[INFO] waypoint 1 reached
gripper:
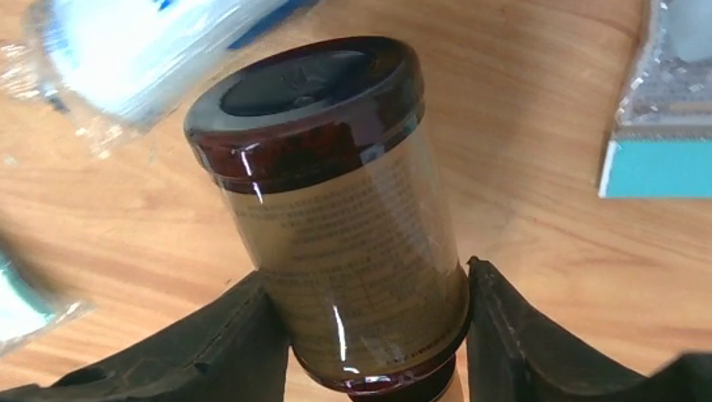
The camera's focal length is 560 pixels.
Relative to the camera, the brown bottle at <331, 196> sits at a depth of 10cm.
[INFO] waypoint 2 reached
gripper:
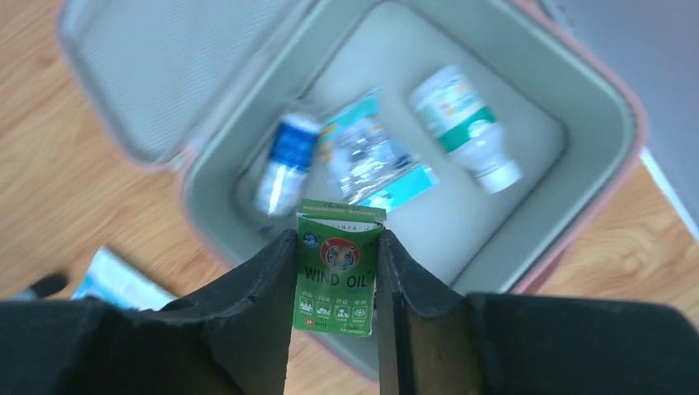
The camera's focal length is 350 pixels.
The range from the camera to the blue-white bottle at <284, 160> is 28cm.
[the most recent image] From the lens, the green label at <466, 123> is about 25cm away.
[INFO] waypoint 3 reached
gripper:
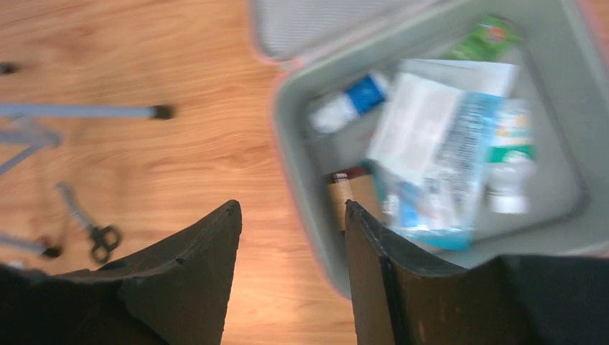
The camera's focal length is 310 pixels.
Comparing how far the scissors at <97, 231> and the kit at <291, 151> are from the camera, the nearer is the kit.
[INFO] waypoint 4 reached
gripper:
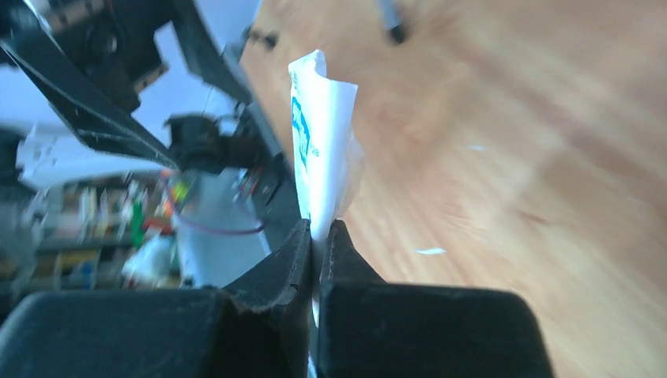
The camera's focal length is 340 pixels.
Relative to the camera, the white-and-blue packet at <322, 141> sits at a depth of 12cm.
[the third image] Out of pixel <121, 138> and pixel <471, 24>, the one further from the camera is pixel <121, 138>.
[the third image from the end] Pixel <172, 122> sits 25cm from the camera.
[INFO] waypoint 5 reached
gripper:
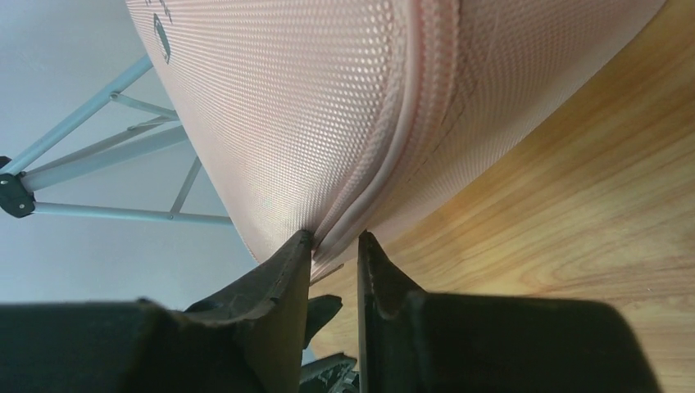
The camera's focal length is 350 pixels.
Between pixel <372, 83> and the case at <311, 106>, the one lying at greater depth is the case at <311, 106>.
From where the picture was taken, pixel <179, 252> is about 88cm away.
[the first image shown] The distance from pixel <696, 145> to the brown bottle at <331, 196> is 10cm.
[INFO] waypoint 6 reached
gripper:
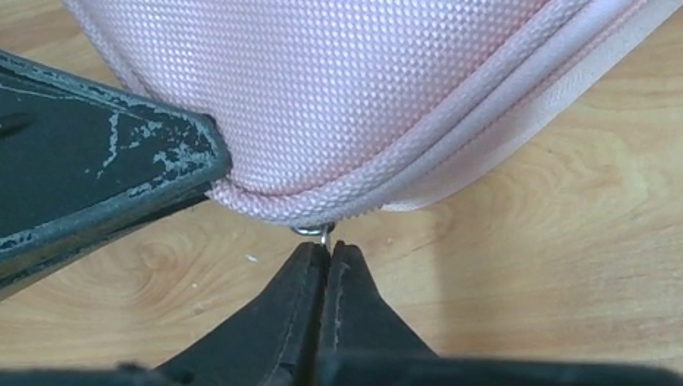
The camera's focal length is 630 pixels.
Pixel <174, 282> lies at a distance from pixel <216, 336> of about 15cm.
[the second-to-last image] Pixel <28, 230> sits 82cm from the camera.
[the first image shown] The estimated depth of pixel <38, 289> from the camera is 21cm.
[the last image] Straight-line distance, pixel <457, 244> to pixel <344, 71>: 11cm.
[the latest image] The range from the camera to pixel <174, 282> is 23cm.
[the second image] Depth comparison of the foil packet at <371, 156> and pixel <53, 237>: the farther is pixel <53, 237>.
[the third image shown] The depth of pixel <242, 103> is 39cm.
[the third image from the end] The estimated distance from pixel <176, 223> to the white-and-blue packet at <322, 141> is 103cm.
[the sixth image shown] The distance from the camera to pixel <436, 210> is 21cm.
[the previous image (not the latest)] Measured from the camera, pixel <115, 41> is 65cm away.
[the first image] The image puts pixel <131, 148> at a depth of 17cm.
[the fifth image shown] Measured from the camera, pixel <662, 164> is 11cm away.
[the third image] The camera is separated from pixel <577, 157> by 28cm.
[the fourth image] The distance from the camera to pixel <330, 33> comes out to 46cm.
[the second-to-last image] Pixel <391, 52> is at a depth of 8cm.
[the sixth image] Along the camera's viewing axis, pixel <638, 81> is 19cm out.
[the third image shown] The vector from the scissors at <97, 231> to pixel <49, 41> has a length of 31cm.
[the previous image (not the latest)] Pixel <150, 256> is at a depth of 86cm.
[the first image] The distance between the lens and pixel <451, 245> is 12cm.
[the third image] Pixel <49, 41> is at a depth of 47cm.
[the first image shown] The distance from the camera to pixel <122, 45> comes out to 12cm.
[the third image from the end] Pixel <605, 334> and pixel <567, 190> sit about 10cm from each other.
